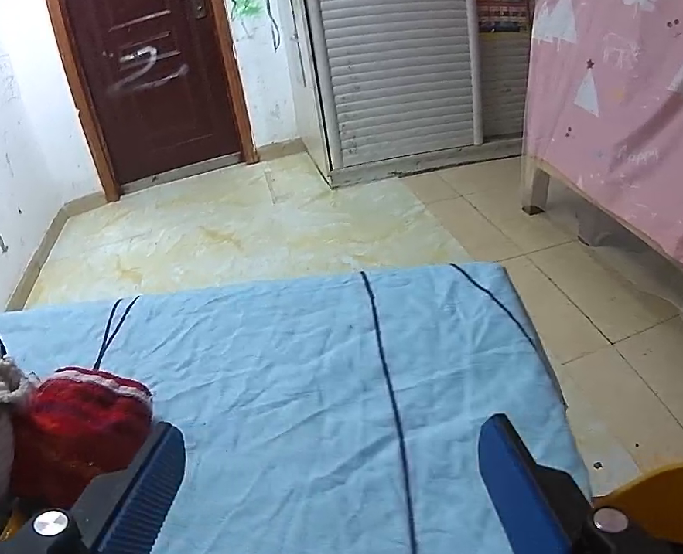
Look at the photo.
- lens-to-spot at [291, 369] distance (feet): 0.8
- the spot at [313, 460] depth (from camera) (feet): 0.6
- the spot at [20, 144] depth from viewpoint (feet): 6.4
